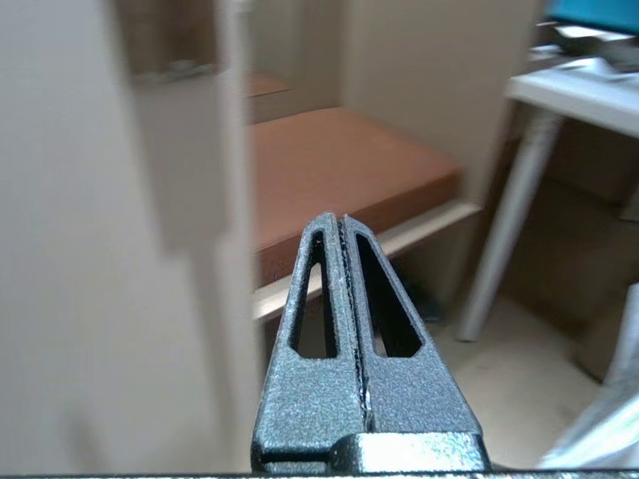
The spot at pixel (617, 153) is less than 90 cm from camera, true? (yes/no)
no
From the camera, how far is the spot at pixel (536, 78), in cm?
Estimated at 82.5 cm.
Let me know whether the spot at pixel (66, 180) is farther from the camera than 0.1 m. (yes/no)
yes
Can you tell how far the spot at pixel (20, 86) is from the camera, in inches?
Roughly 10.7 in from the viewpoint.
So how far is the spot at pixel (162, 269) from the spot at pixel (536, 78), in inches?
Looks like 30.1 in.
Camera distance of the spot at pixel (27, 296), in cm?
33.9 cm from the camera.
